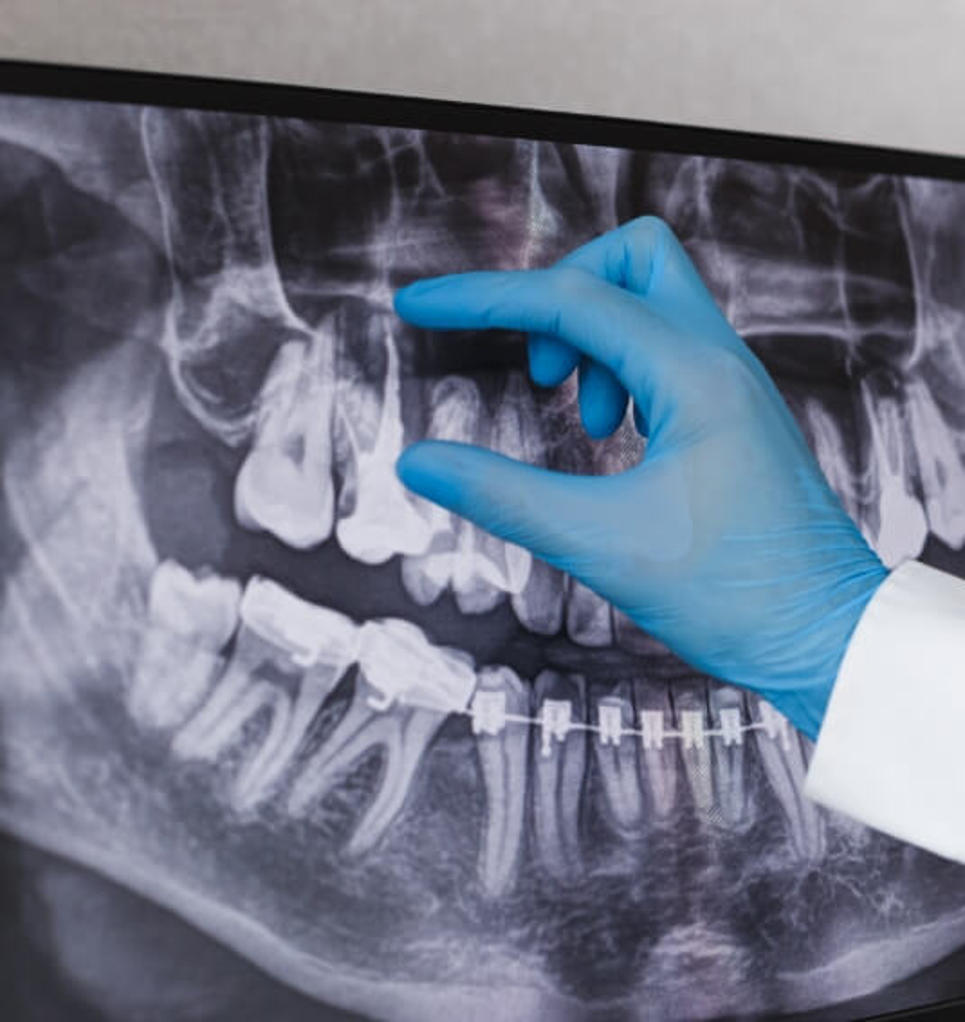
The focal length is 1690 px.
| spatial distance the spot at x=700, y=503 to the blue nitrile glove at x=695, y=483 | 0.2 inches |
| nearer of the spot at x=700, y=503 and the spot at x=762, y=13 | the spot at x=700, y=503 |
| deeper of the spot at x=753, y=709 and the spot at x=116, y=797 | the spot at x=753, y=709 |
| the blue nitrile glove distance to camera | 16.9 inches |
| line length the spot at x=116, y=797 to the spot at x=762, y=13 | 12.6 inches |
